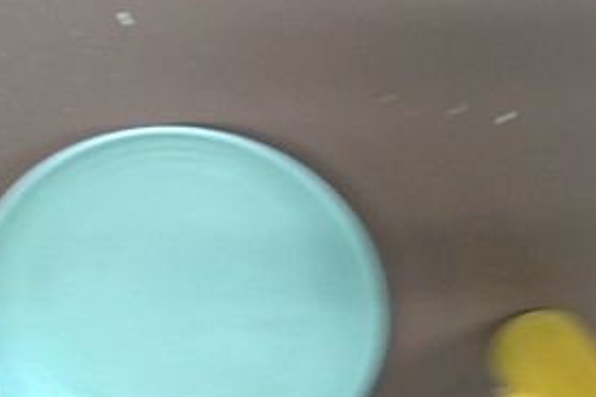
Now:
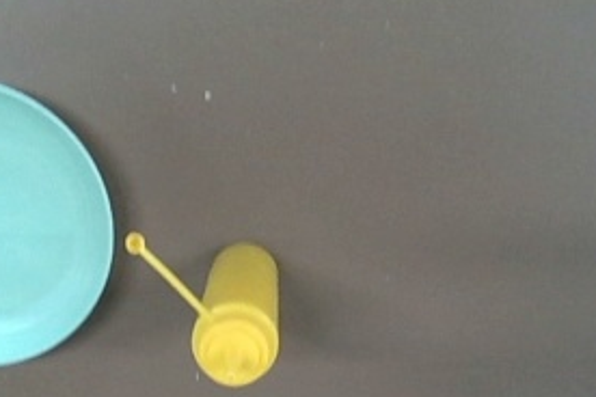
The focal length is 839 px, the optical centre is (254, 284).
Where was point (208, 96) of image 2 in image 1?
[500, 118]
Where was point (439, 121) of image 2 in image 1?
out of view
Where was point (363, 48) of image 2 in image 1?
out of view
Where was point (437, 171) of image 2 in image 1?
out of view
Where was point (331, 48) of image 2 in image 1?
out of view
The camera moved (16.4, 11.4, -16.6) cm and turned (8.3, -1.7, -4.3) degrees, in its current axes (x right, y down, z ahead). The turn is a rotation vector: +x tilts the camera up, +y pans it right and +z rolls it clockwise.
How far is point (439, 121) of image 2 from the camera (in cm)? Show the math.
Match in image 1: out of view, so can't triangulate
Estimated depth ≈ 55.8 cm
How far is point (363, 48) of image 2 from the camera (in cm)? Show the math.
Match in image 1: out of view, so can't triangulate
Estimated depth ≈ 54.6 cm
